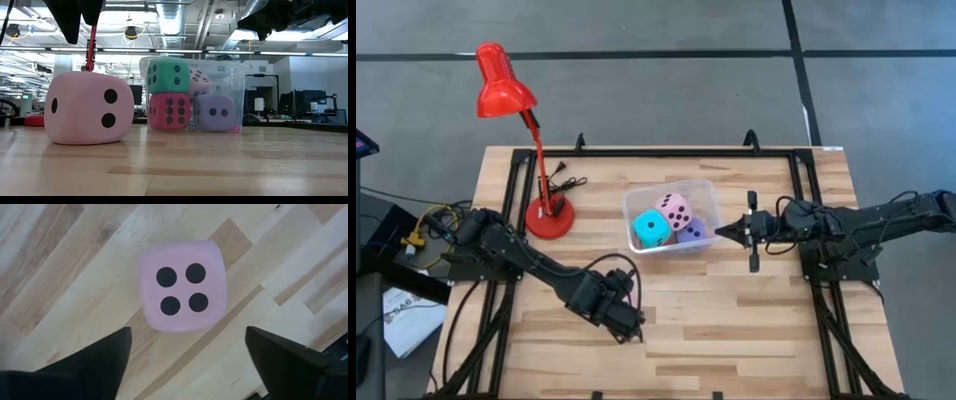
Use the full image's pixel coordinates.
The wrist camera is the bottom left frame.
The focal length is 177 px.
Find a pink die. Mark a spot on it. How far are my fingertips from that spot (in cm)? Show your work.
Where the fingertips would meet: at (191, 334), depth ≈ 11.0 cm
Pink die: at (180, 285), depth ≈ 15.2 cm
Ahead = object depth − fingertip depth = 15.2 − 11.0 = 4.2 cm
Right of the fingertips ≈ -0.5 cm
Down from the fingertips ≈ -3.4 cm
Distance = √(ahead² + right² + down²) = √(4.2² + (-0.5)² + (-3.4)²) = 5.4 cm
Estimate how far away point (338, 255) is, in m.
0.222
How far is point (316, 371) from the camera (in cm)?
6.1
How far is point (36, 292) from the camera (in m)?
0.234
